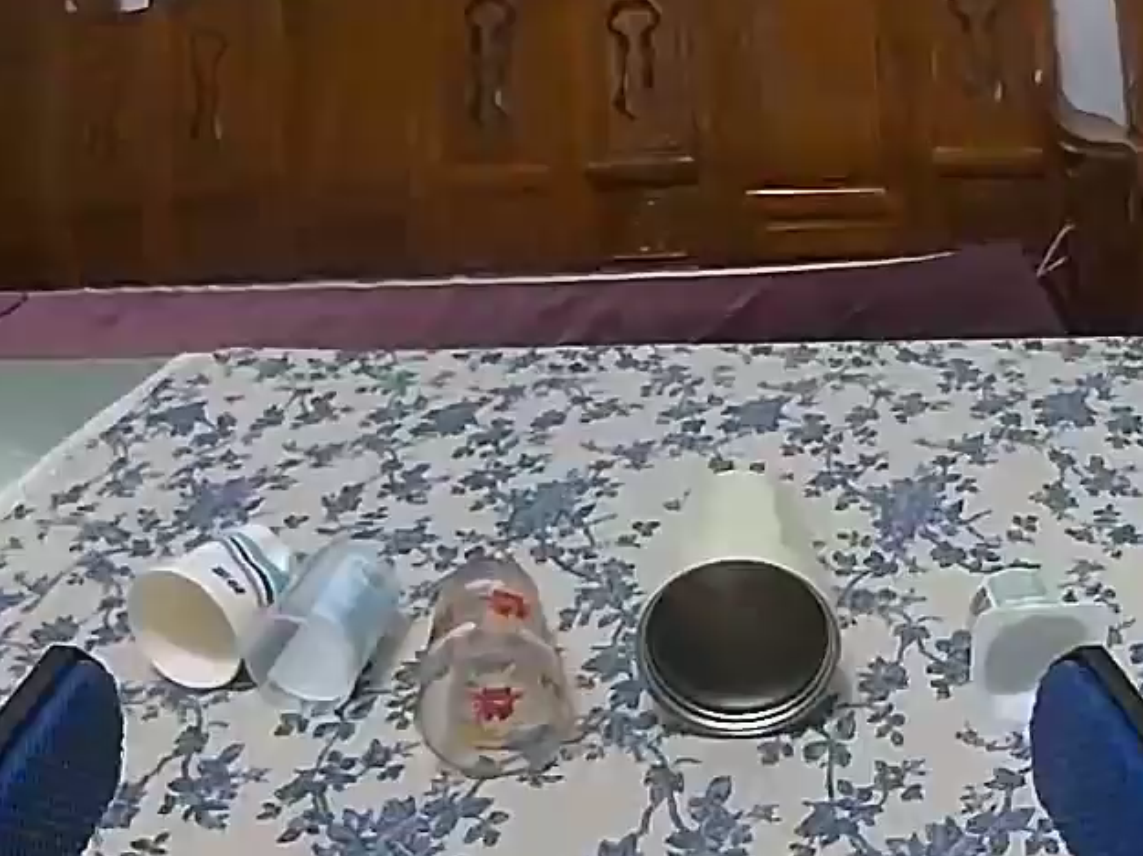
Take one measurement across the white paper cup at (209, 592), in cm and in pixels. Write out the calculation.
Physical span ≈ 6.6 cm
Edges: (190, 549), (243, 666)
Apparent span = √((243 - 190)² + (666 - 549)²) = 128 px
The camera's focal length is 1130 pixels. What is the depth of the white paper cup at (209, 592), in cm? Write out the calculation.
Distance = focal length × physical span / apparent span = 1130 × 6.6 / 128 = 58.3 cm
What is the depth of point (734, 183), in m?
1.57
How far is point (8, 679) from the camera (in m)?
0.56
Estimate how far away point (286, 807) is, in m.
0.46
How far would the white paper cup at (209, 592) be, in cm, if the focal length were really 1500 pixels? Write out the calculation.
Distance = focal length × physical span / apparent span = 1500 × 6.6 / 128 = 77.3 cm
